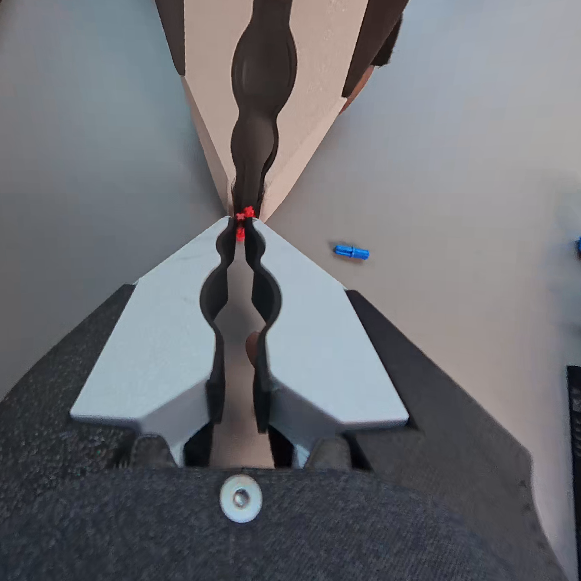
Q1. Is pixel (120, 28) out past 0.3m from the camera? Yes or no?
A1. no

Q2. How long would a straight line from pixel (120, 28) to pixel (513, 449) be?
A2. 0.282m

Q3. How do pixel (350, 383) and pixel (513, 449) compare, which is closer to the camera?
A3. pixel (350, 383)

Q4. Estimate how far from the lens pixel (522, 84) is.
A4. 0.208m

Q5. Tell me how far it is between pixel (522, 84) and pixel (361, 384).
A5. 0.225m

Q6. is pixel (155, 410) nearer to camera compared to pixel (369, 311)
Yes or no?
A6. yes

